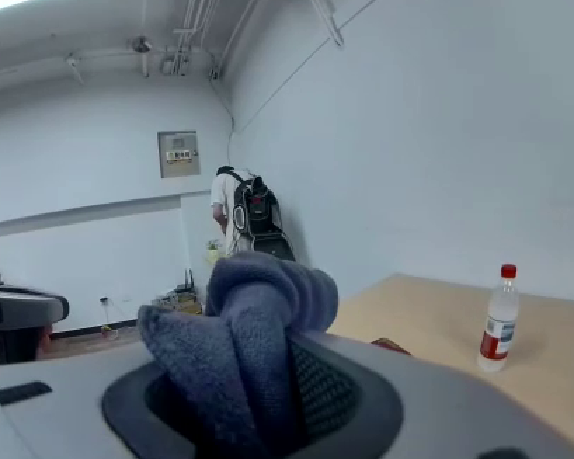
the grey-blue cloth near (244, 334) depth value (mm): 81
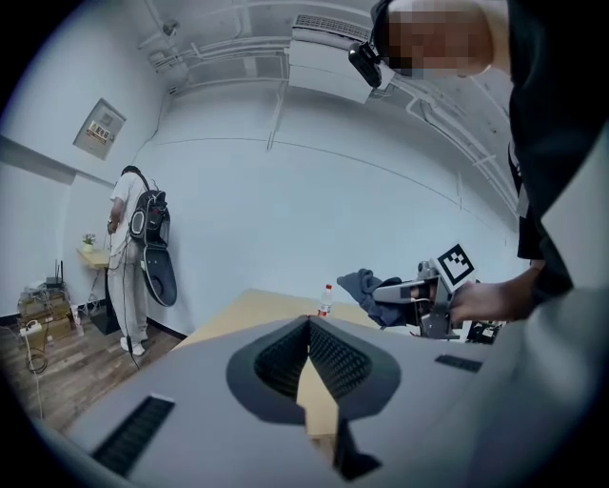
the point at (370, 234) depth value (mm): 1235
